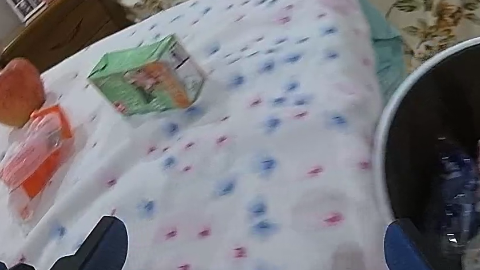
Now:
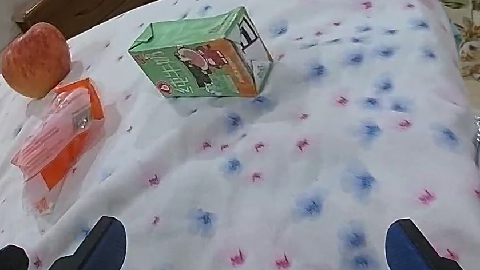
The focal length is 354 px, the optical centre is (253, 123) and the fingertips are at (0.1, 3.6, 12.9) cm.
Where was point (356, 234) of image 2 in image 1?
[259, 206]
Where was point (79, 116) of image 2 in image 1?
[52, 136]
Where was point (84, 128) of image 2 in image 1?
[57, 147]
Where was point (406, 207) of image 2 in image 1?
[300, 180]
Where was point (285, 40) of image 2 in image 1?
[216, 58]
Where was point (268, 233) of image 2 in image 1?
[192, 212]
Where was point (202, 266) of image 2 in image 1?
[145, 249]
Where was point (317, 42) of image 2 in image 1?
[241, 56]
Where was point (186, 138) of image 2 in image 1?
[136, 145]
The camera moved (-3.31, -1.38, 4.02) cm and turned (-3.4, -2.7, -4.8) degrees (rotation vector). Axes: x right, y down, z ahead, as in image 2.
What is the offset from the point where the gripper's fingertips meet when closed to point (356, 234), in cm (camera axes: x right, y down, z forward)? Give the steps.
Same point in image 1: (259, 206)
Lens distortion: too large to triangulate
Depth by eye ≈ 13.3 cm
Right of the camera ≈ 4.2 cm
Down from the camera ≈ 4.5 cm
From the fingertips = (right, down, depth) - fingertips = (4.2, 4.5, 13.3) - (0.1, 3.6, 12.9) = (4.1, 0.9, 0.4) cm
Between the fingers? maybe
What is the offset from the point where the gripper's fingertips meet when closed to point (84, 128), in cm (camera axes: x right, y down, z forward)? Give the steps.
Same point in image 1: (57, 147)
Lens distortion: large, but it mostly cancels out here
Without the rotation = (57, 147) rotated by (3.4, 2.7, 4.8) degrees = (78, 110)
Parallax in y = 110 - 128 = -18 px
Pixels from centre = 110 - 123 = -13 px
Depth = (focal length · move down - pixels from centre · move ahead) / parallax = (354 · (-1.38) - (-13) · 4.02) / (-18) = (-488.52 - (-52.26)) / (-18) = -436.26 / (-18) = 24.2 cm
Right of the camera ≈ -12.5 cm
Down from the camera ≈ 0.4 cm
From the fingertips = (right, down, depth) - fingertips = (-12.5, 0.4, 24.2) - (0.1, 3.6, 12.9) = (-12.6, -3.2, 11.3) cm
Between the fingers? no
